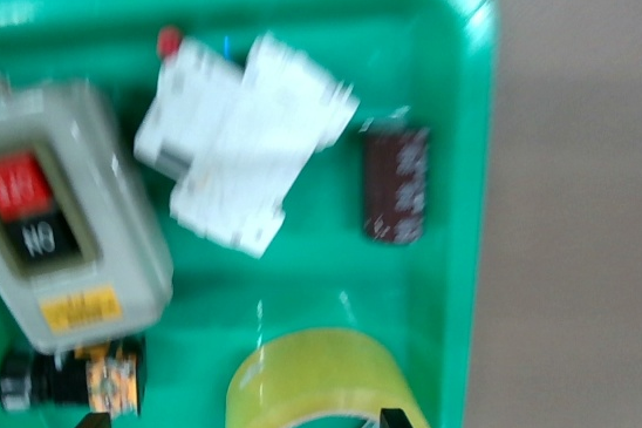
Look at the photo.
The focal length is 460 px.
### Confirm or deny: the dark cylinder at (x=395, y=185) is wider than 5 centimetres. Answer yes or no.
No.

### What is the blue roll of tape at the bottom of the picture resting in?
The roll is yellow, not blue; it rests in a tray.

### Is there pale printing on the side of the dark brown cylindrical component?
Yes, there is.

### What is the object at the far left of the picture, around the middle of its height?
It is a grey switch box with a red and black switch.

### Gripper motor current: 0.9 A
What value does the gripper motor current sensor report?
It reports 0.9 A.

